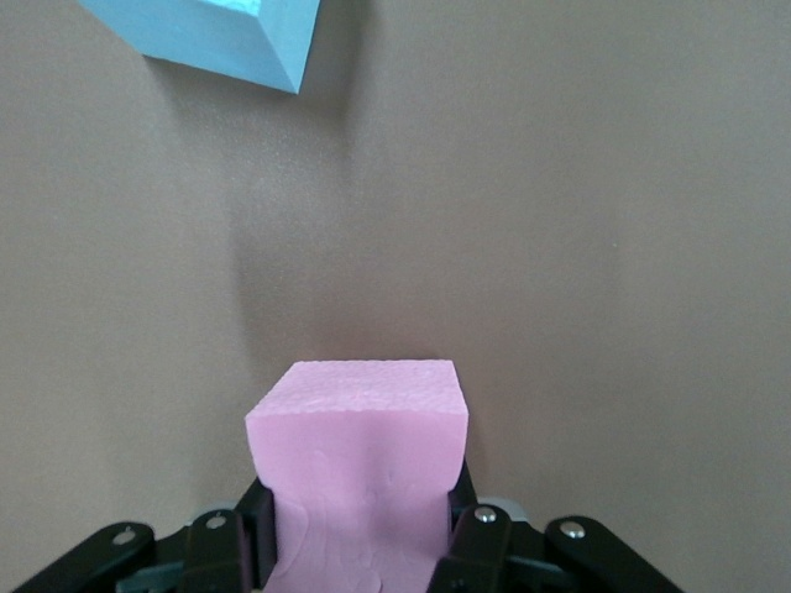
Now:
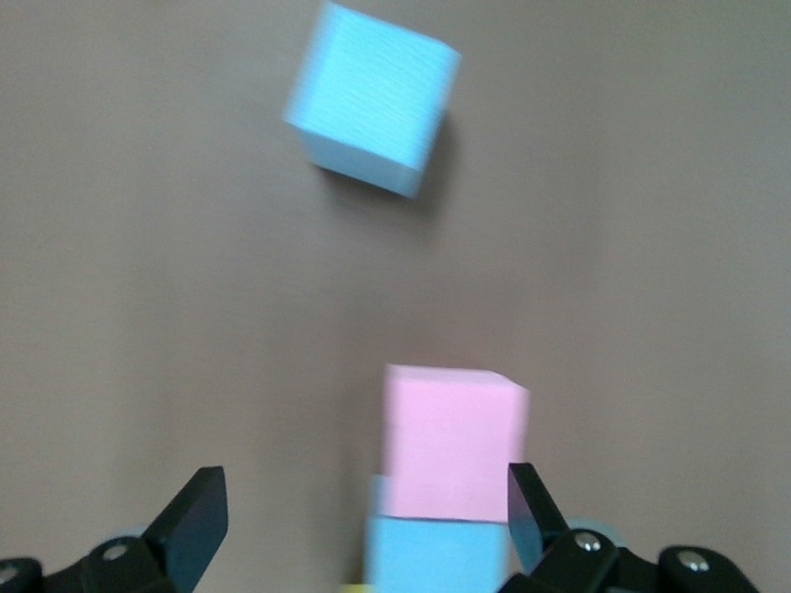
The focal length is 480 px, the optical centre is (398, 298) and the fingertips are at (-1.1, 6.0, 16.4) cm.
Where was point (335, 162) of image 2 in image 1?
[166, 44]
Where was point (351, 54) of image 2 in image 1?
out of view
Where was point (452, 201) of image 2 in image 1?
[369, 94]
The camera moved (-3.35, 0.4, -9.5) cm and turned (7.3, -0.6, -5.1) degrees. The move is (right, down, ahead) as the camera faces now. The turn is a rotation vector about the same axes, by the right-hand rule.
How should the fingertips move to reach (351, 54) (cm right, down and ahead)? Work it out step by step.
Same point in image 1: out of view, so can't triangulate
Depth ~ 21.4 cm
Right of the camera = (x - centre x) * depth / focal length = (351 - 398) * 21.4 / 480 = -2.1 cm
Down from the camera = (y - centre y) * depth / focal length = (54 - 298) * 21.4 / 480 = -10.9 cm
Offset = (right, down, depth) - fingertips = (-2.1, -10.9, 21.4) - (-1.1, 6.0, 16.4) = (-1.0, -16.9, 5.0) cm
Between the fingers? no
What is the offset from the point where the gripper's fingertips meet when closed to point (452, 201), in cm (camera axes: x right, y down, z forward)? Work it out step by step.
Same point in image 1: (369, 94)
Lens distortion: small
Corrected for the turn = (369, 94) rotated by (-7.3, 0.6, 5.1) degrees = (390, 161)
Shift in x = 390 - 452 = -62 px
Pixels from centre = 390 - 398 = -8 px
Depth = (focal length * move right - pixels from centre * move ahead) / shift = (480 * (-3.35) - (-8) * (-9.5)) / (-62) = (-1608 - 76) / (-62) = -1684 / (-62) = 27.2 cm
Right of the camera = (x - centre x) * depth / focal length = (452 - 398) * 27.2 / 480 = 3.1 cm
Down from the camera = (y - centre y) * depth / focal length = (201 - 298) * 27.2 / 480 = -5.5 cm
Offset = (right, down, depth) - fingertips = (3.1, -5.5, 27.2) - (-1.1, 6.0, 16.4) = (4.2, -11.5, 10.8) cm
Between the fingers? no
